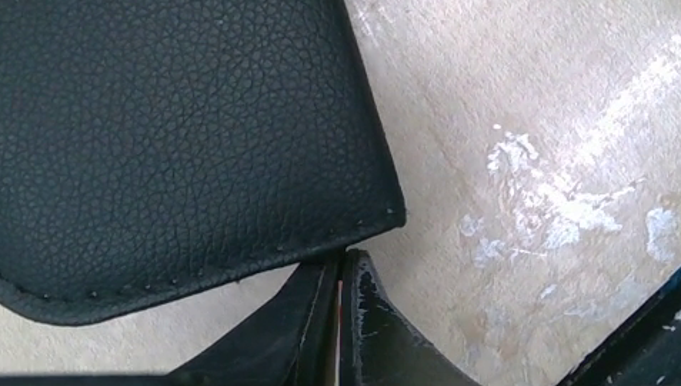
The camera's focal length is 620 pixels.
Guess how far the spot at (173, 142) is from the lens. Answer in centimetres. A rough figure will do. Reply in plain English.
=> About 14 cm from the camera.
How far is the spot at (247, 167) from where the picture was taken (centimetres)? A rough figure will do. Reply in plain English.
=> Looks like 14 cm.
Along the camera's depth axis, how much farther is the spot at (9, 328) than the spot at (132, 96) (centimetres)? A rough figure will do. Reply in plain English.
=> 3 cm.
